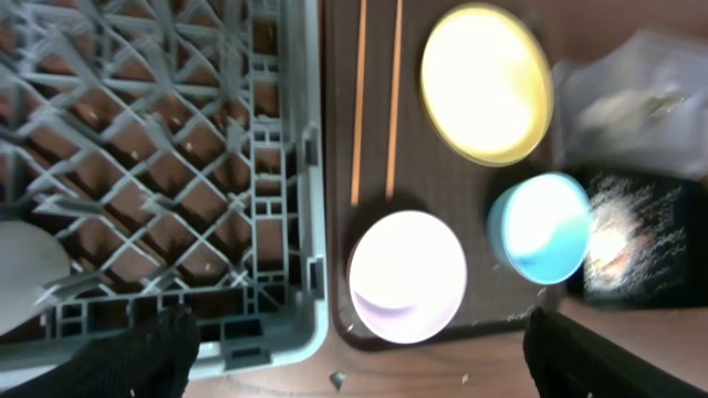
### In the image, to move the yellow plate at (x=485, y=75) to the dark brown serving tray at (x=448, y=187), is the direction down or up? Format: JSON
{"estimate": "down"}

### Say left or right: where is the gripper relative to the dark brown serving tray at (x=448, y=187) in the picture? Format: JSON
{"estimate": "left"}

### Which way along the left-right axis of the frame is the hand from the yellow plate at (x=485, y=75)? Format: JSON
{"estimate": "left"}

